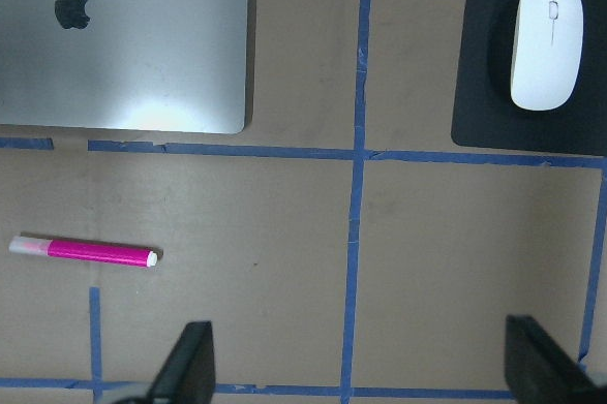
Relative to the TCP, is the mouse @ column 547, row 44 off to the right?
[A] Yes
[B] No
[A]

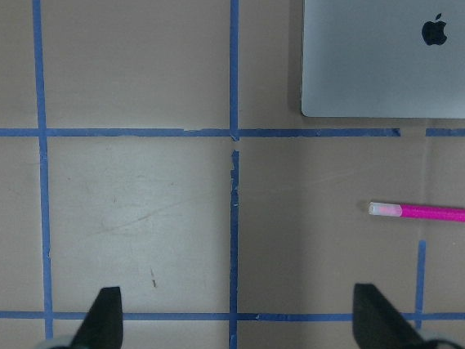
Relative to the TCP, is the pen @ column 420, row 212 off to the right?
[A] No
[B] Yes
[B]

